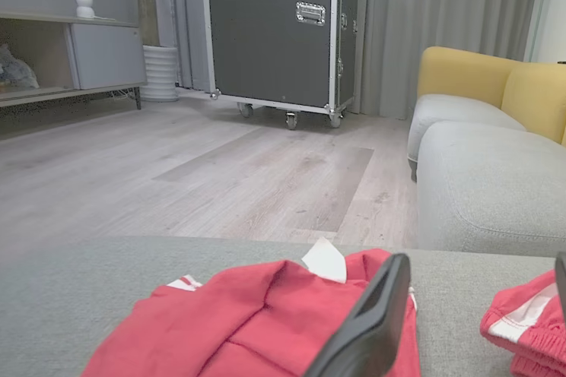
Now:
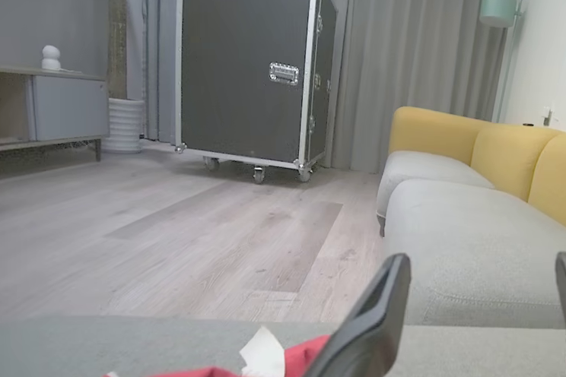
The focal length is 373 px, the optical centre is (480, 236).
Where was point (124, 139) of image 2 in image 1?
[161, 87]
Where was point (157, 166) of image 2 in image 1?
[195, 113]
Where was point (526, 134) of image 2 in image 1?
[560, 72]
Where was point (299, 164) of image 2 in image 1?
[330, 109]
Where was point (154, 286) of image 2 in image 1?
[205, 225]
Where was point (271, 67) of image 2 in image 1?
[298, 7]
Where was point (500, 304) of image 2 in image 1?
[535, 237]
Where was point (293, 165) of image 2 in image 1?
[324, 110]
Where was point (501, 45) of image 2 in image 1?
out of view
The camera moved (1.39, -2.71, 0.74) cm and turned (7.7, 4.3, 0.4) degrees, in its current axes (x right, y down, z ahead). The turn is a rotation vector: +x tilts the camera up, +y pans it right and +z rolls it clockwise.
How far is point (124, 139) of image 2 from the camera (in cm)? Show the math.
Same point in image 1: (161, 87)
Lens distortion: too large to triangulate
Depth ≈ 235.4 cm
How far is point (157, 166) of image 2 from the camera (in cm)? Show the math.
Same point in image 1: (195, 113)
Lens distortion: too large to triangulate
Depth ≈ 225.0 cm
